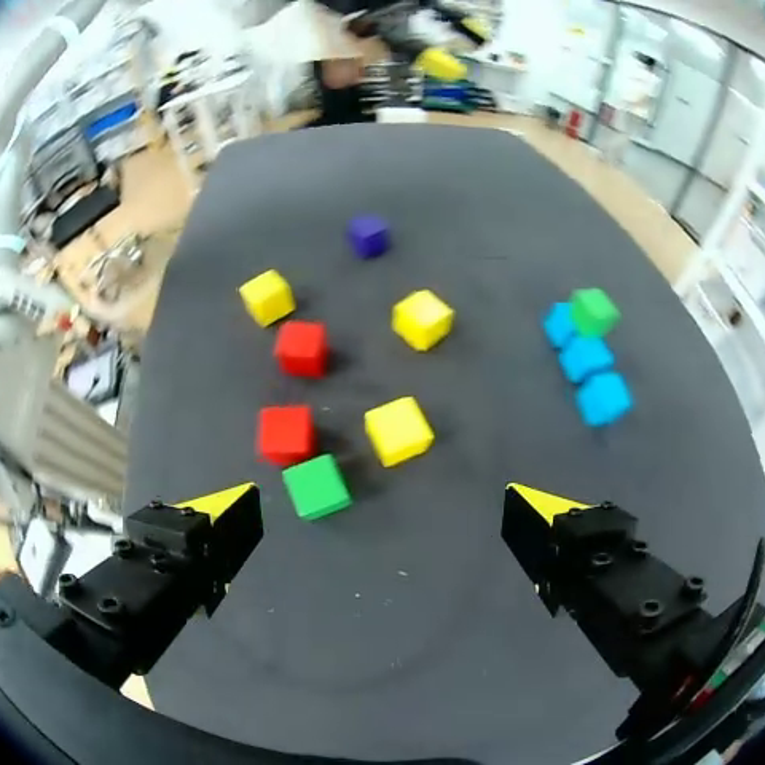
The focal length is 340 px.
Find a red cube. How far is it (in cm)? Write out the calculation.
Location: (300, 346)
Edges: (276, 346), (327, 351)
Size in the image = sqrt((327 - 276)^2 + (351 - 346)^2) = 51 px
Actual size: about 3.7 cm
Distance from the camera = focal length * actual size / size in the image = 340 * 3.7 / 51 = 24.7 cm
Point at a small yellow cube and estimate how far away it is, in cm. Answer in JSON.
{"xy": [268, 298], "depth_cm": 25.4}
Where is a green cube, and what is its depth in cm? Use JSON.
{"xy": [314, 485], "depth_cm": 17.8}
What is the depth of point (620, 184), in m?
2.124
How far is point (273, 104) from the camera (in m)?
2.704
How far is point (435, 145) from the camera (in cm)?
50.1
